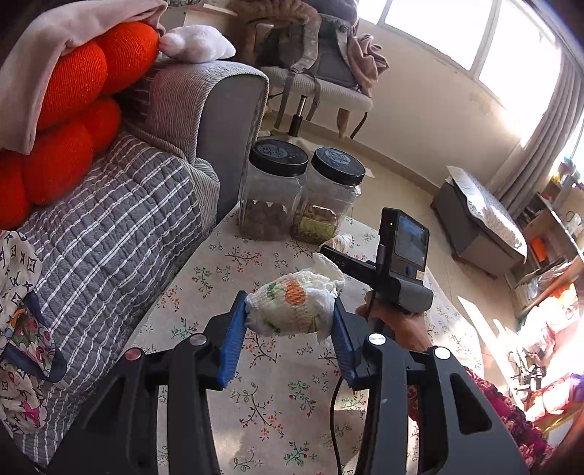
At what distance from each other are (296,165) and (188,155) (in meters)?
0.163

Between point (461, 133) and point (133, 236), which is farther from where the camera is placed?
point (461, 133)

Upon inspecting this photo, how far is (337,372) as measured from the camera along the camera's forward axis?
27.4 cm

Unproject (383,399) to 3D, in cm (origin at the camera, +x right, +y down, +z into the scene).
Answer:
(2.6, 4.3, 4.7)

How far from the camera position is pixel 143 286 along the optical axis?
0.815ft

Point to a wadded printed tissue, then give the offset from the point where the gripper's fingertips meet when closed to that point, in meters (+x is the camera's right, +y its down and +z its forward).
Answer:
(292,307), offset (0.002, -0.002, -0.021)

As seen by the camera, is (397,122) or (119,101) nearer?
(119,101)

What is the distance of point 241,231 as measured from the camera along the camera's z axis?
399mm

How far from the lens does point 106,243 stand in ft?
0.617

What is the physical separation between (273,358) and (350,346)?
22.6 cm

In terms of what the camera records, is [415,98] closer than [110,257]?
No

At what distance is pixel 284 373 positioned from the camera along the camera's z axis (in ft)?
0.842

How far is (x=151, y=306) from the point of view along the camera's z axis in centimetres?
26.1

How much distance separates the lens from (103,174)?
22.6 centimetres

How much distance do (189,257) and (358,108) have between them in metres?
0.855

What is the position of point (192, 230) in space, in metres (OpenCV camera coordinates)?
(-0.150, -0.019, 0.332)

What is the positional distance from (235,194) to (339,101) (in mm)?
589

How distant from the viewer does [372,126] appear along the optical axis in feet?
4.742

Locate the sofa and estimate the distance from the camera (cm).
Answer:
[120,219], 20.8 cm
